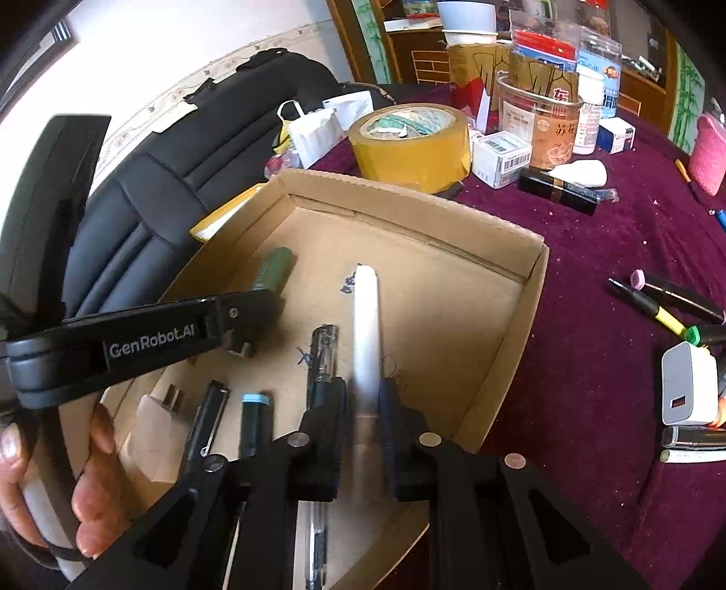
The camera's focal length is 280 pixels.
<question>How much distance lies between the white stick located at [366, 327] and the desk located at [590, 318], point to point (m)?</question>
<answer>Just about 0.144 metres.</answer>
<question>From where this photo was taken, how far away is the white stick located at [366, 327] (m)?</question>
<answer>I'd say 0.146 metres.</answer>
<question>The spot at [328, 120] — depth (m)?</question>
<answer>Roughly 0.644 metres.</answer>
